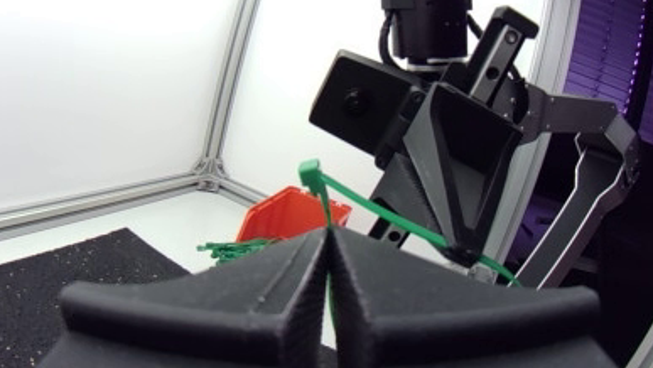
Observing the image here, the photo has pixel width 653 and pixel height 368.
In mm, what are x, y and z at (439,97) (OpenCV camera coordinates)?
(49, -37, 158)

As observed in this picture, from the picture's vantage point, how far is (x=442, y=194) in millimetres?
125

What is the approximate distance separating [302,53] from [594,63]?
6.976 ft

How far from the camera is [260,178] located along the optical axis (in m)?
0.975

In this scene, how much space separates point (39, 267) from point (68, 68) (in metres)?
0.340

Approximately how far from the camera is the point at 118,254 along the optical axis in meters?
0.567

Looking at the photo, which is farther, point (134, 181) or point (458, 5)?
point (134, 181)

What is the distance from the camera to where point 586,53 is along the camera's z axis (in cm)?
194.5

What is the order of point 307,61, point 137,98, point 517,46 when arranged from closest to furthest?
point 517,46
point 137,98
point 307,61

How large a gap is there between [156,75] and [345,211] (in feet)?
1.620

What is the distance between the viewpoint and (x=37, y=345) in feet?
1.067

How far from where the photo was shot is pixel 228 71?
918 millimetres

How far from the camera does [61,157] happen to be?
1.941ft

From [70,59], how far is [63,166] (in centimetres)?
20.1

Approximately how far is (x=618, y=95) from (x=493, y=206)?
2.609 m

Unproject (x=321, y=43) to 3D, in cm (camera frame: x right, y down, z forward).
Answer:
(-1.2, -32.7, 84.8)

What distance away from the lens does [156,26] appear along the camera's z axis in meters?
0.684

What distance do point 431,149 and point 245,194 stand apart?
0.858 metres

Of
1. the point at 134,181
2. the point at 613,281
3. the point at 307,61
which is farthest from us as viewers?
the point at 613,281

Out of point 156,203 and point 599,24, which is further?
point 599,24

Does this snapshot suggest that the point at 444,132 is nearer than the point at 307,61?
Yes

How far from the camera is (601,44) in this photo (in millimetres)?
1888

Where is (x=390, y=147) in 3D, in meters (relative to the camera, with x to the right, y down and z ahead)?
(0.033, -0.019, 0.196)
